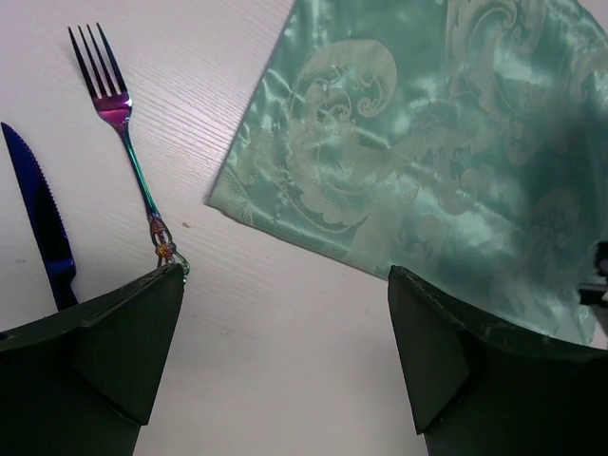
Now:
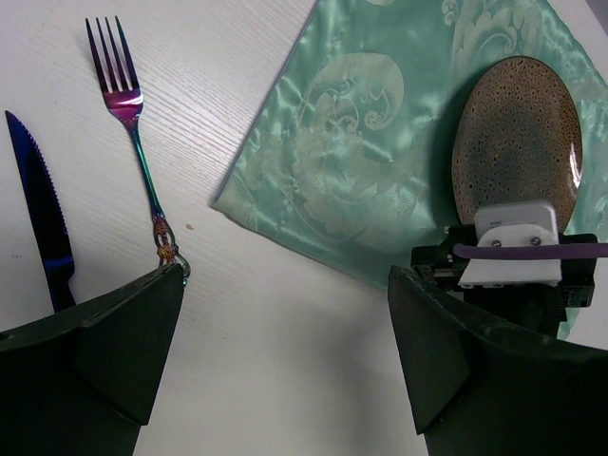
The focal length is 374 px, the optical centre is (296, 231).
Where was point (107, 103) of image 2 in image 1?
[97, 108]
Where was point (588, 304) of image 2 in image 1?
moved
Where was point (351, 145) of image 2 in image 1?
[344, 134]
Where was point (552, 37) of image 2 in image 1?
[556, 7]
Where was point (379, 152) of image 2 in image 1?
[375, 139]
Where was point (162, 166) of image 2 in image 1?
[155, 167]
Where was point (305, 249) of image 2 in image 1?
[304, 241]
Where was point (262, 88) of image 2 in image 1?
[250, 83]
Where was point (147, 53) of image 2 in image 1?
[133, 57]
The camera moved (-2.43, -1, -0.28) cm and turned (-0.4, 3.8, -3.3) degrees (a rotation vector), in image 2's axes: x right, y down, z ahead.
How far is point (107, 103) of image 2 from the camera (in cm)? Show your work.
In image 1: (97, 108)
Lens distortion: small
Without the rotation = (97, 108) rotated by (0.4, -3.8, 3.3) degrees = (71, 88)
Parallax in x = 71 - 107 = -36 px
Pixels from centre = 71 - 296 = -225 px
Depth = (focal length * move right - pixels from centre * move ahead) / parallax = (374 * (-2.43) - (-225) * (-0.28)) / (-36) = (-908.82 - 63) / (-36) = -971.82 / (-36) = 27.0 cm
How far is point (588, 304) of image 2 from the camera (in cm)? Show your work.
In image 1: it moved, so can't triangulate
Depth ~ 29.9 cm
